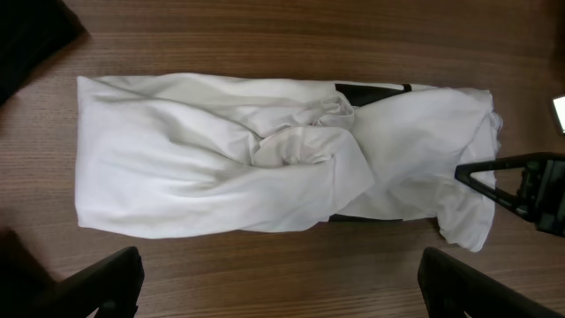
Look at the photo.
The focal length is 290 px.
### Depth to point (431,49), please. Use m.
about 0.309 metres

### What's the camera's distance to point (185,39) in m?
about 0.253 metres

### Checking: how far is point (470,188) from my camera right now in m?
about 0.319 metres

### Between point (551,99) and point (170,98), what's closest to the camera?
point (170,98)

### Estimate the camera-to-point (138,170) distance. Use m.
about 0.230 metres

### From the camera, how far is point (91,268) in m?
about 0.075 metres

